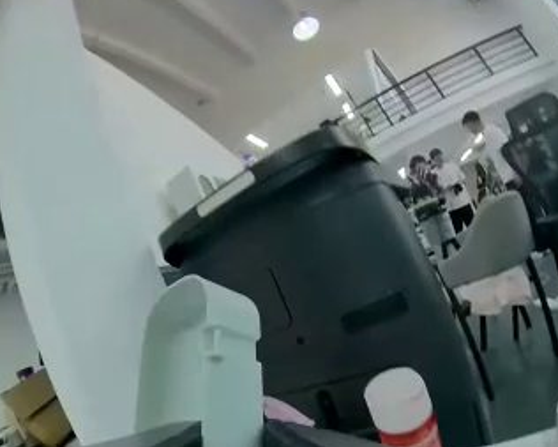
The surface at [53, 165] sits 44.9 centimetres from the camera.
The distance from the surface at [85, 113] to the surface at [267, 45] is 583.9 centimetres.
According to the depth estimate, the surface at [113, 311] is 40.5 centimetres from the camera.
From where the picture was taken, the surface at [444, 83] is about 487.8 centimetres away.
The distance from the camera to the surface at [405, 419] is 18.4 centimetres.
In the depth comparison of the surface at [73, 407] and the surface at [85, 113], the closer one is the surface at [73, 407].
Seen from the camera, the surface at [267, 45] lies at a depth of 530.5 centimetres.
